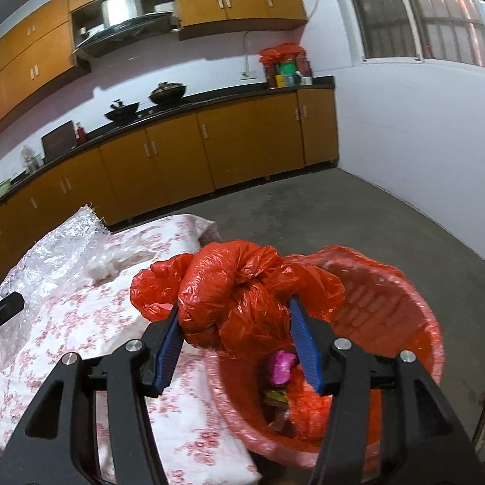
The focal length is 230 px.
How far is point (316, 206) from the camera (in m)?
1.441
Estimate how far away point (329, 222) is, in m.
1.269
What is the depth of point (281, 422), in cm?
30.6
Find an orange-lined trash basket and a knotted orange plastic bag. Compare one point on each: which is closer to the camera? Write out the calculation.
Orange-lined trash basket: at (383, 313), depth ≈ 28.5 cm
Knotted orange plastic bag: at (232, 290), depth ≈ 10.8 cm
Comparison: 10.8 < 28.5
Closer: knotted orange plastic bag
